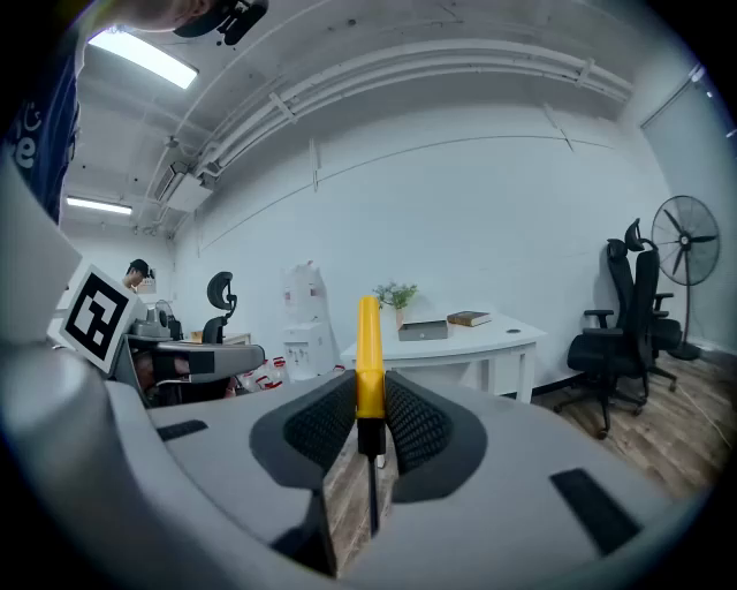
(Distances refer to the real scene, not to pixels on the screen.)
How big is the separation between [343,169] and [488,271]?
1.549 meters

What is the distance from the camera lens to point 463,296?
3.849ft

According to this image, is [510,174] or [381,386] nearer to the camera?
[381,386]

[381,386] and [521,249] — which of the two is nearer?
[381,386]

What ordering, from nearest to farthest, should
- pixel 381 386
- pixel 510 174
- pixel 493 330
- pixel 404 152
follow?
1. pixel 381 386
2. pixel 493 330
3. pixel 510 174
4. pixel 404 152

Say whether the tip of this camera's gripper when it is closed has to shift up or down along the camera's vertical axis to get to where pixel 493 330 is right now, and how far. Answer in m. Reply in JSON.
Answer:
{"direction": "down", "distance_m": 0.155}

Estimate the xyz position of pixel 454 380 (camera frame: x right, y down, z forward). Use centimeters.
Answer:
(67.2, 72.9, 121.4)

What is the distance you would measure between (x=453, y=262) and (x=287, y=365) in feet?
5.138

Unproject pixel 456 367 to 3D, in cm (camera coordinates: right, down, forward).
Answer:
(67.6, 60.6, 120.9)

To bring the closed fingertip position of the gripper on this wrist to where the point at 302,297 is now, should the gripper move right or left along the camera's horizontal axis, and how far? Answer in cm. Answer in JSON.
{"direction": "left", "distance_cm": 53.1}

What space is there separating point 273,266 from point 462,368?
2.046m

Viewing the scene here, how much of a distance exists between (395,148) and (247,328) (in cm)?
261.3

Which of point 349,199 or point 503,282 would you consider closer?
point 503,282

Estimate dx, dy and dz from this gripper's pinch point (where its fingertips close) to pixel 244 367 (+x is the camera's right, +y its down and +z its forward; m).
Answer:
(-0.111, 0.020, 0.028)

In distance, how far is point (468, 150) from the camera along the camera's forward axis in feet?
3.652

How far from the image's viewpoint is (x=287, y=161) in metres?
1.716

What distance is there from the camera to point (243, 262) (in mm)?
1933

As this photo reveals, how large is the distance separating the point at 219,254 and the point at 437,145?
10.287 ft

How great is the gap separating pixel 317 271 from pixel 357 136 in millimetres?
1434

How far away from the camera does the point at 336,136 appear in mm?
1500

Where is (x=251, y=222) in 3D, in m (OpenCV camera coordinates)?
(-1.505, -0.847, 1.888)

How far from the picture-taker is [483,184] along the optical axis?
43.21 inches

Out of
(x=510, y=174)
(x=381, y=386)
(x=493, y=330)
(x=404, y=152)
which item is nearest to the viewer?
(x=381, y=386)

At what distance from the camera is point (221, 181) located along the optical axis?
224.7cm

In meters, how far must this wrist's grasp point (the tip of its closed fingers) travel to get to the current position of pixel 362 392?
0.015

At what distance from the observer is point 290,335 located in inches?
50.35

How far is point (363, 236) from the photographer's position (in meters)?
1.414
